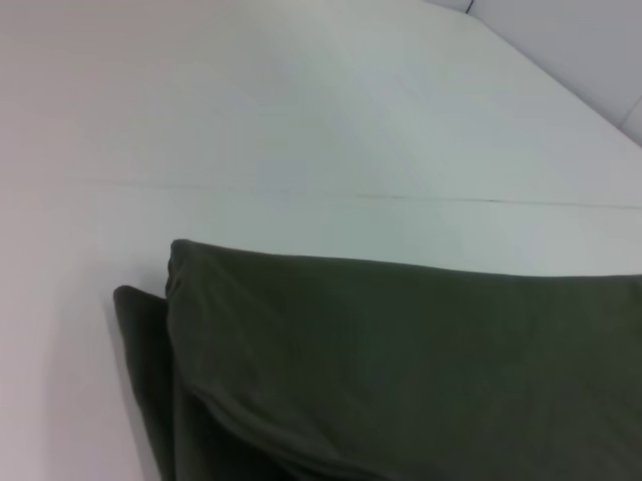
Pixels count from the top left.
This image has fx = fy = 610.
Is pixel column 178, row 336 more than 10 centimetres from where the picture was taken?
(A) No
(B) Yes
B

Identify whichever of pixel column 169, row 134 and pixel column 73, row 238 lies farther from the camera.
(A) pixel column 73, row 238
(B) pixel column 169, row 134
B

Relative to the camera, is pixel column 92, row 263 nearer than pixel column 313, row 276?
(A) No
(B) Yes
B

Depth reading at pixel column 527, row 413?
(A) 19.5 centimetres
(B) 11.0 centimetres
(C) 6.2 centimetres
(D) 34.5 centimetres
D

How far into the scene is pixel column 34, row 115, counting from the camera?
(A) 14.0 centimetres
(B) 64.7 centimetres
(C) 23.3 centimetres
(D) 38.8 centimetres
D

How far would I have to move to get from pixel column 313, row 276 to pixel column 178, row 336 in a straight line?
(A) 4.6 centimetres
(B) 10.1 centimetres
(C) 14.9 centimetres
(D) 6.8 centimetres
B

